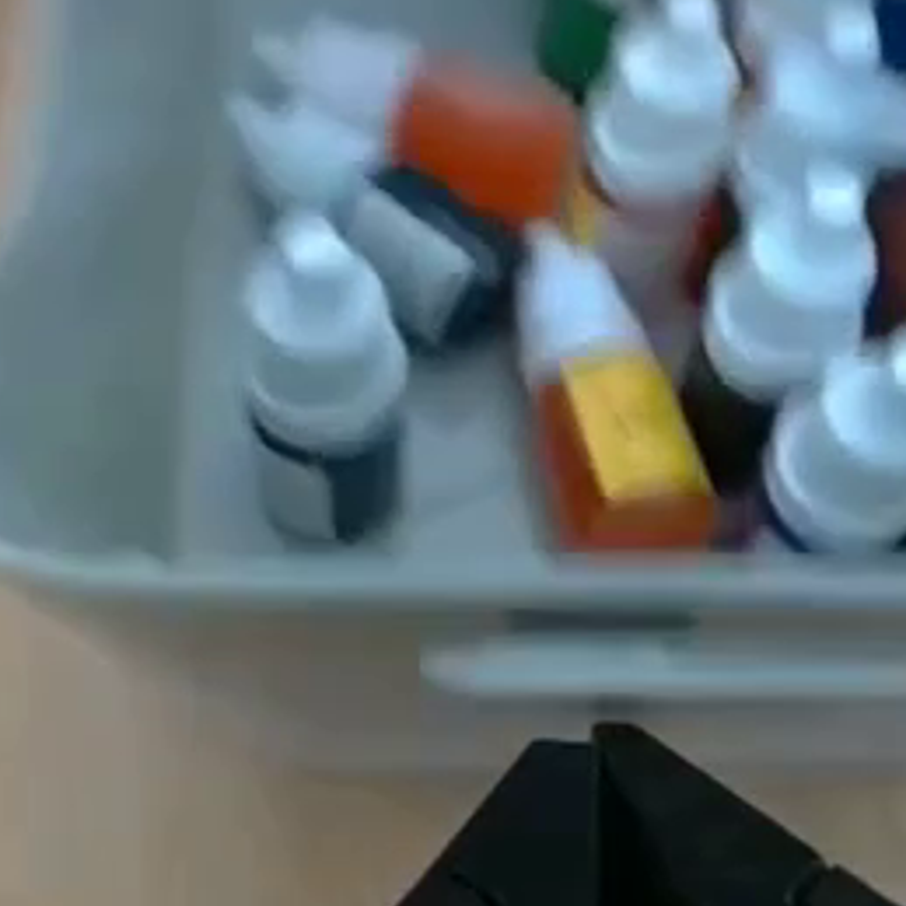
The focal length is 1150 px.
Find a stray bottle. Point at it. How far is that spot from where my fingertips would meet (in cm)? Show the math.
Where the fingertips would meet: at (593, 760), depth ≈ 10.9 cm
Stray bottle: at (330, 351), depth ≈ 12.7 cm
Forward = object depth − fingertip depth = 12.7 − 10.9 = 1.8 cm
Right of the fingertips ≈ -2.7 cm
Down from the fingertips ≈ -4.2 cm
Straight-line distance = √(forward² + right² + down²) = √(1.8² + (-2.7)² + (-4.2)²) = 5.3 cm
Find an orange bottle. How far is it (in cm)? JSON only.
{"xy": [470, 124], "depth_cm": 15.8}
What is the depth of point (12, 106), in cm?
18.3
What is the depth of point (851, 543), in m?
0.127
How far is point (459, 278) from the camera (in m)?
0.154
